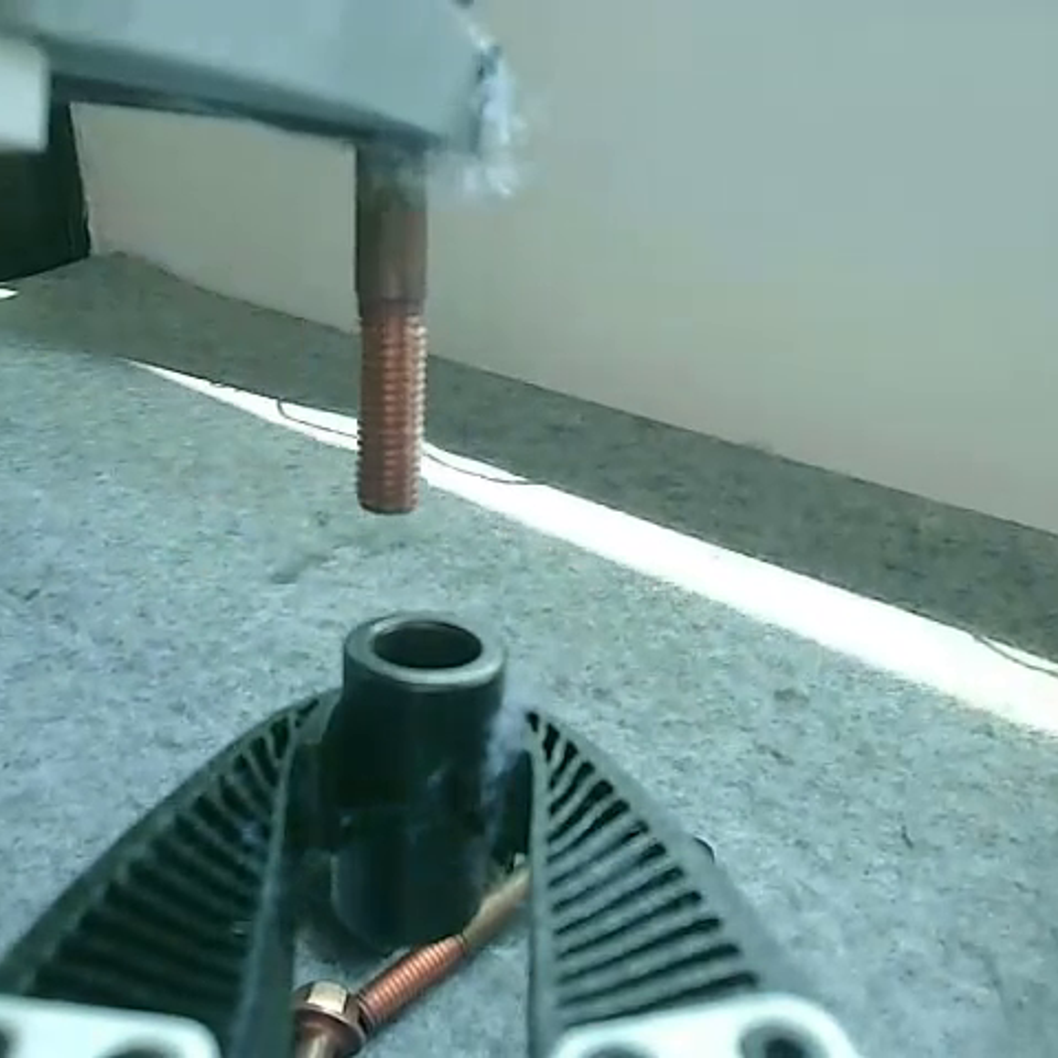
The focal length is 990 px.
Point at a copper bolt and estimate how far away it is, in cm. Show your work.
Pixel: (389, 274)
Opposite edges: (391, 150), (391, 512)
Size in pixels = 512 - 150 = 362 px
Physical size ≈ 4.8 cm
Depth = focal length × physical size / size in pixels = 990 × 4.8 / 362 = 13.1 cm
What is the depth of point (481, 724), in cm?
10.7
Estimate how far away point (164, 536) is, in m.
0.411
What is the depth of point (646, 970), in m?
0.083
